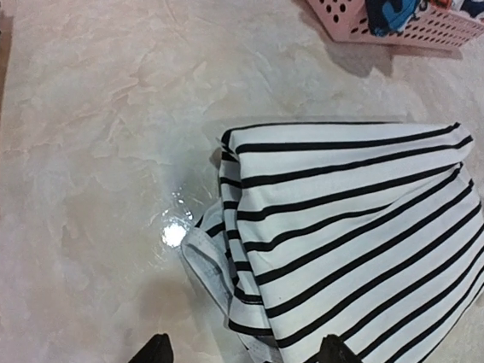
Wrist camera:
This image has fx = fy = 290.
Imagine wiping the image blank with a sideways stroke beginning at the right border. Does the pink basket @ column 440, row 29 vanish ahead of the centre point?

yes

Is the pink basket @ column 440, row 29's pixel x-coordinate greater than half the image width?

yes

